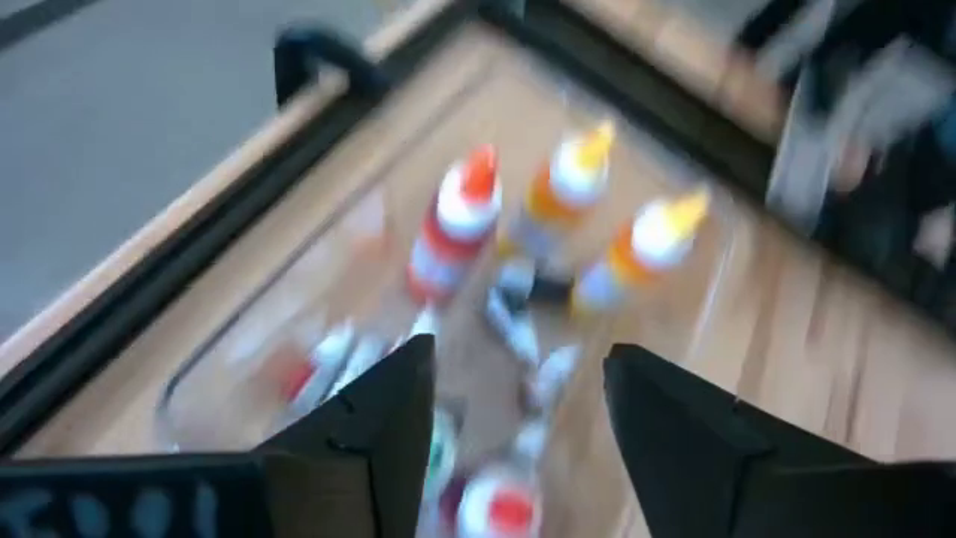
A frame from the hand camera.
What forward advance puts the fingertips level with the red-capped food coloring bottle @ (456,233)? Approx. 4.3in.
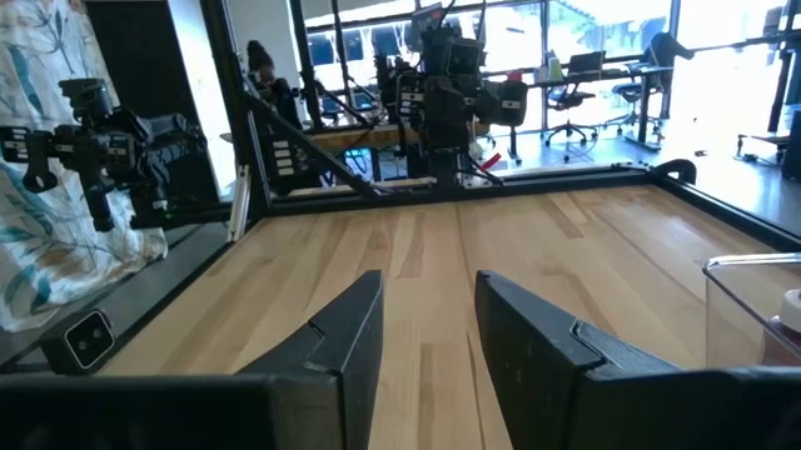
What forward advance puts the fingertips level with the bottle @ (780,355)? Approx. 3.5in.
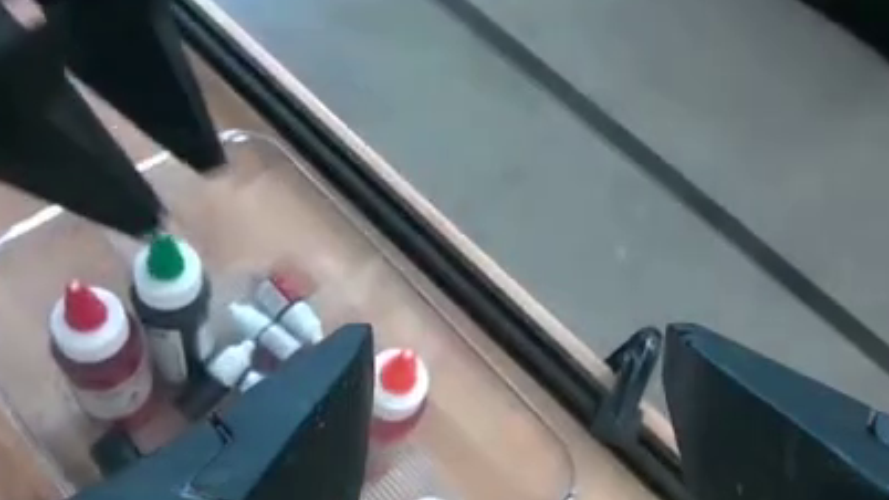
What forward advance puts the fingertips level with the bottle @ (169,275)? Approx. 7.1in.
